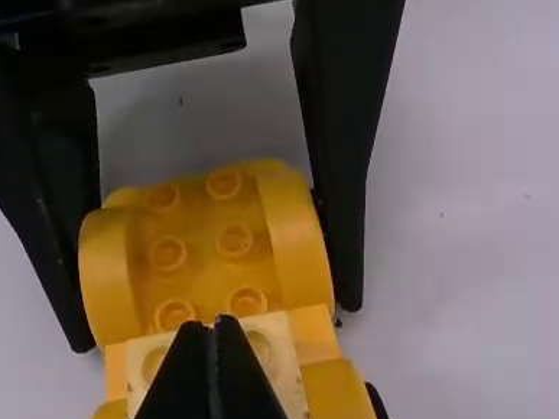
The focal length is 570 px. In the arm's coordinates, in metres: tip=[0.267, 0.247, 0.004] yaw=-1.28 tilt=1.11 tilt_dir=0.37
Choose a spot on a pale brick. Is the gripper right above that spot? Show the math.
Pale brick: at (283, 346)
Spot straight below the gripper: (240, 412)
Error right in the picture ~ 0.012 m
Error up in the picture ~ 0.005 m
Picture right, in the arm's axes = (cos(yaw), sin(yaw)) = (cos(-1.28), sin(-1.28)) = (0.287, -0.958)
Picture up, in the arm's axes = (-sin(yaw), cos(yaw)) = (0.958, 0.287)
Move = error right * picture right + error up * picture up = 0.012 * (0.287, -0.958) + 0.005 * (0.958, 0.287) = (0.008, -0.010) m
Goal = tip + move = (0.267, 0.247) + (0.008, -0.010) = (0.275, 0.237) m
Length of the move = sqrt(0.008**2 + (-0.010)**2) = 0.013 m
Lined up (within 0.02 m)? 0.013 < 0.02, so yes
